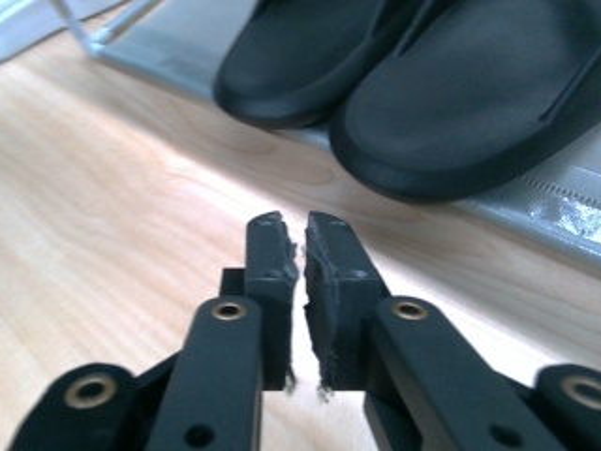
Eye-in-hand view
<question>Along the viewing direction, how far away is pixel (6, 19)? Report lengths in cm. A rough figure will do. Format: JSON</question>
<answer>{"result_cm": 34}</answer>
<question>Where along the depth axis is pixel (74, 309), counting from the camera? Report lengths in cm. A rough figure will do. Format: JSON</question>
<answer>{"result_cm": 20}</answer>
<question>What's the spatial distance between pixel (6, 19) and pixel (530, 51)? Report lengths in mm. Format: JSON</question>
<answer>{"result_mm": 410}</answer>
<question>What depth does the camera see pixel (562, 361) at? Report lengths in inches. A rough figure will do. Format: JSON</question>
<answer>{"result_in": 6}</answer>
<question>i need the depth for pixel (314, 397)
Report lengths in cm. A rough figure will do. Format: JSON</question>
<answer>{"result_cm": 16}</answer>
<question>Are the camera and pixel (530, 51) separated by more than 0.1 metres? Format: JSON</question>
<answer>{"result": true}</answer>
